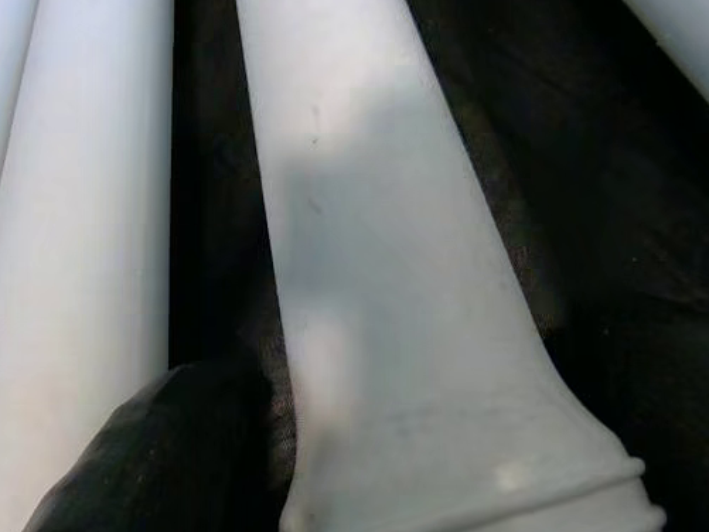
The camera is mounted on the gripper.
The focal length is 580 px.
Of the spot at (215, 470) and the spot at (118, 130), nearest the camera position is the spot at (215, 470).
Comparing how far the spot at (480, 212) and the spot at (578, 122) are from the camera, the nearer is the spot at (480, 212).
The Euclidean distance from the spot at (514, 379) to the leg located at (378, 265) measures 2.5 centimeters.
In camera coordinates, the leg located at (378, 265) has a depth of 8.4 centimeters.
